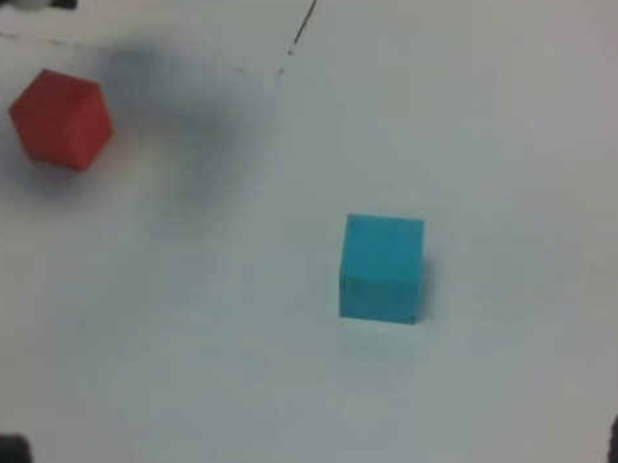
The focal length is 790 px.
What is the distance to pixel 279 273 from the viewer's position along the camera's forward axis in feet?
1.449

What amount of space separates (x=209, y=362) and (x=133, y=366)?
0.039 meters

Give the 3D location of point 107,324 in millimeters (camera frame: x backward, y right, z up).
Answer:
(-420, -108, -50)

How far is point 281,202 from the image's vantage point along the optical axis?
477mm

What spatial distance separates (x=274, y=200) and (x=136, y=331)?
0.118 m

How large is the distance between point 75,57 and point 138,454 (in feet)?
1.055

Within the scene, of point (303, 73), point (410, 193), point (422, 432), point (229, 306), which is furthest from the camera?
point (303, 73)

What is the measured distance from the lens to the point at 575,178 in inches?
19.14

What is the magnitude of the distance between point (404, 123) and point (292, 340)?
183mm

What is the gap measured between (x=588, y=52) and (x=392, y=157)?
0.174m

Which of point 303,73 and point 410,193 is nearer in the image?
point 410,193

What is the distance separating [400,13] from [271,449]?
1.191ft

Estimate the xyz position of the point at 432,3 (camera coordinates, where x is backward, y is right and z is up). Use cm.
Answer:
(-60.9, 9.3, 17.2)

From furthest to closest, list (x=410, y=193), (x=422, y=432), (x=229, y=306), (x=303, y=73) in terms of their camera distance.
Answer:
1. (x=303, y=73)
2. (x=410, y=193)
3. (x=229, y=306)
4. (x=422, y=432)

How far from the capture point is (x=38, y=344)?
412mm

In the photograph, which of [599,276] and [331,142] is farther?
[331,142]

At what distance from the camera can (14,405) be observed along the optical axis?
38.9 cm

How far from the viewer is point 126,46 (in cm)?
58.4

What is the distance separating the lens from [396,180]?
48.7 centimetres

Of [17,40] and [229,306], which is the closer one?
[229,306]

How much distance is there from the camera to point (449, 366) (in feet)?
1.311

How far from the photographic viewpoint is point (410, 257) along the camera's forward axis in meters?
0.399

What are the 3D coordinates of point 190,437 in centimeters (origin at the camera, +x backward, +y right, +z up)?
(-37.5, -5.7, -9.9)
